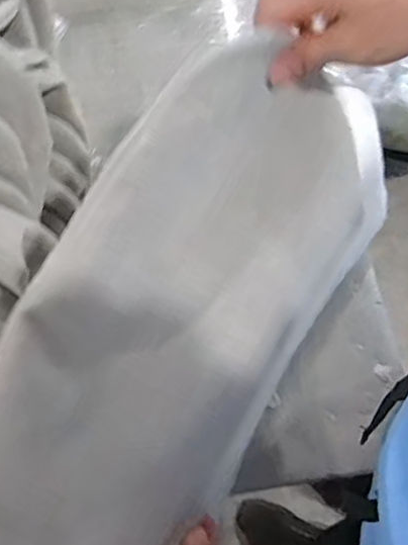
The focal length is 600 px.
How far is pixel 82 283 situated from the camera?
1.302 ft

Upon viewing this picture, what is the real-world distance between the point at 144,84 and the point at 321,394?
464mm

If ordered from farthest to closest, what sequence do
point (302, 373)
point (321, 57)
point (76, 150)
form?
point (302, 373)
point (76, 150)
point (321, 57)

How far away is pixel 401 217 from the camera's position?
1.553 metres

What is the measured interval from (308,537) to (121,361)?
38.29 inches

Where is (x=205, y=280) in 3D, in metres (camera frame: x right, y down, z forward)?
(0.001, 0.006, 0.437)

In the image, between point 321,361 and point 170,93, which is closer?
point 170,93

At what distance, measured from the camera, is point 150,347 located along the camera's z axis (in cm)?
43.6

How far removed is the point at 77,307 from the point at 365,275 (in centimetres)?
40.0

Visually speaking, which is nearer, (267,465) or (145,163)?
(145,163)

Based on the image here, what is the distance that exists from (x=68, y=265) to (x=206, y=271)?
0.101 m

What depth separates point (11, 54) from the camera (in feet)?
1.572

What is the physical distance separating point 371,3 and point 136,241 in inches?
8.68

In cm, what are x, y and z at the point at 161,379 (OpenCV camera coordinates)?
(-3.2, 7.9, 44.4)

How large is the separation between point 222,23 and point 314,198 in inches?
18.83

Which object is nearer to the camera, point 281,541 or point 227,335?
point 227,335

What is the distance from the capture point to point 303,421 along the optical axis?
0.647 metres

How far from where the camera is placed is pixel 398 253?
1519 millimetres

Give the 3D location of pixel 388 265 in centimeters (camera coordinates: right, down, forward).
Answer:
(45.3, -1.8, 150.3)

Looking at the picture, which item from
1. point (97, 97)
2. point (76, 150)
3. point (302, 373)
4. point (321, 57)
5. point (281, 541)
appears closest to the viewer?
point (321, 57)

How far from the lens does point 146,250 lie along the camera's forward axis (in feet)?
1.336

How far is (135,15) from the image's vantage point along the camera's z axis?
85.3 cm

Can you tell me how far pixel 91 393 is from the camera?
41.9cm
